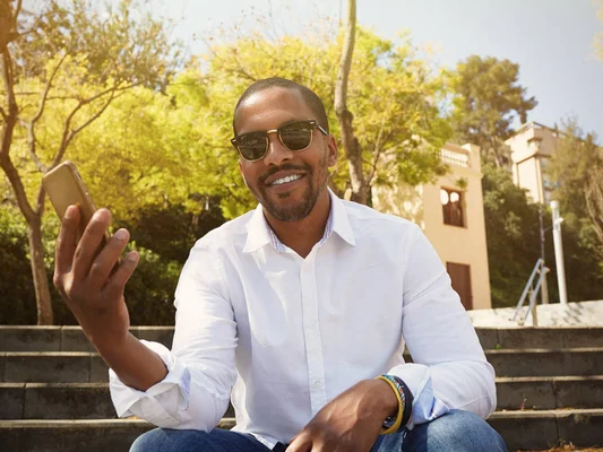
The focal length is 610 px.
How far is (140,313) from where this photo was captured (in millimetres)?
12315

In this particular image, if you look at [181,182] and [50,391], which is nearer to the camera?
[50,391]

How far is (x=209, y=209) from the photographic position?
2196 centimetres

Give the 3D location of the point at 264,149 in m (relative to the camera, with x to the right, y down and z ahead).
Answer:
(-0.13, -0.27, 2.16)

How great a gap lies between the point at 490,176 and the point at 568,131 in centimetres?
1162

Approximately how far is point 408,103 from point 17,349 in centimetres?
1129

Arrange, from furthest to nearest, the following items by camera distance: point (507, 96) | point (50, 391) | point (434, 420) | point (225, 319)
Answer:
point (507, 96) > point (50, 391) > point (225, 319) > point (434, 420)

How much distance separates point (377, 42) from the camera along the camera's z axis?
16.3 metres

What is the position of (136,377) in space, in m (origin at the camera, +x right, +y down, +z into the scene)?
(-0.42, 0.39, 1.55)

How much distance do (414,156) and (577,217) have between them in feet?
76.2

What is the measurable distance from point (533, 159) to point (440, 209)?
24341 millimetres

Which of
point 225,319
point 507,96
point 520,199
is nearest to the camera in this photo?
point 225,319

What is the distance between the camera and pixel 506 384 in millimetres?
5197

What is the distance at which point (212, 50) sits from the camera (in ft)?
45.1

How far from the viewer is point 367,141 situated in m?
15.1

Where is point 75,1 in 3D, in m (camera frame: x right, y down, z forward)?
(-4.18, -4.15, 11.17)

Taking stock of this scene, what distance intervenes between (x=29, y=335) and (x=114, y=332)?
548cm

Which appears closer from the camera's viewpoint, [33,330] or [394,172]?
[33,330]

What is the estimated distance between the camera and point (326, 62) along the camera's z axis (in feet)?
46.9

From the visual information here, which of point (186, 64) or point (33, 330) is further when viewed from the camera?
point (186, 64)

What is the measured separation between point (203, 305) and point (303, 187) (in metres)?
0.56

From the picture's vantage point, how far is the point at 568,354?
5.89 metres

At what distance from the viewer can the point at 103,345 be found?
140 centimetres
